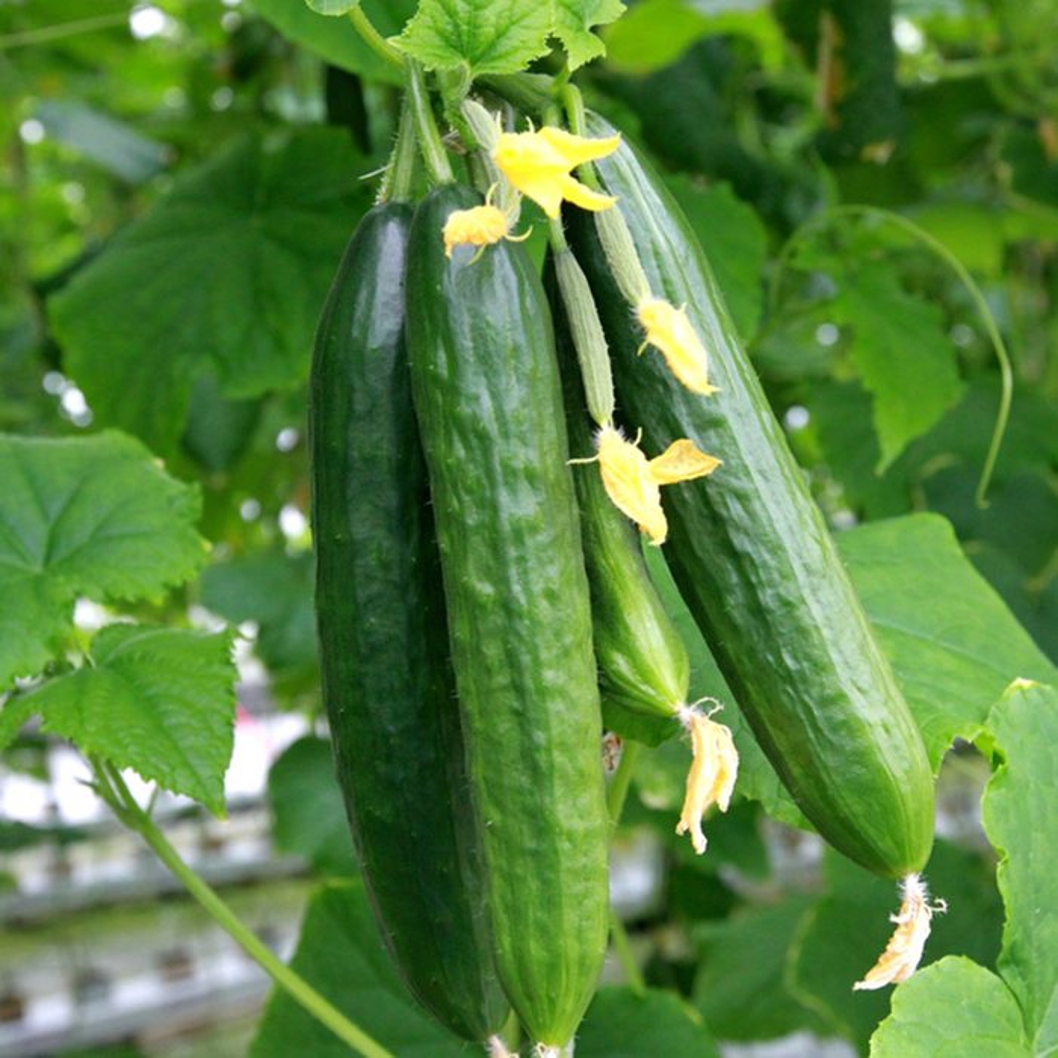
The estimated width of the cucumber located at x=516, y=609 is 3 cm.
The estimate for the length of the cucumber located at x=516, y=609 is 20 cm.
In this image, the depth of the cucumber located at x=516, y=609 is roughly 53 cm.
